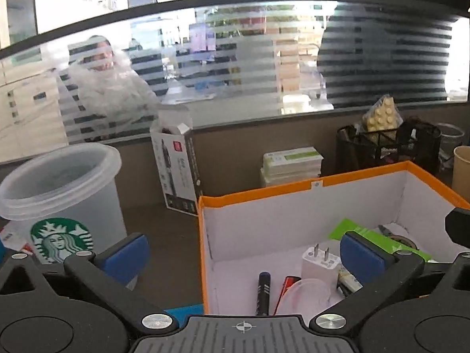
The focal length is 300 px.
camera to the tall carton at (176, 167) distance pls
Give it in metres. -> The depth is 0.456 metres.
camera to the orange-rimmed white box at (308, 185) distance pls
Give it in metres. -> The depth is 0.353 metres.
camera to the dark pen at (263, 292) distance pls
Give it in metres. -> The depth is 0.313 metres.
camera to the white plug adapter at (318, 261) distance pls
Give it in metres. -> The depth is 0.290 metres.
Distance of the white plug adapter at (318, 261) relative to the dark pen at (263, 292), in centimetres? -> Looks like 7.4 centimetres.
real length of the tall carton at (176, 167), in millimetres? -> Around 174 millimetres, longest side.
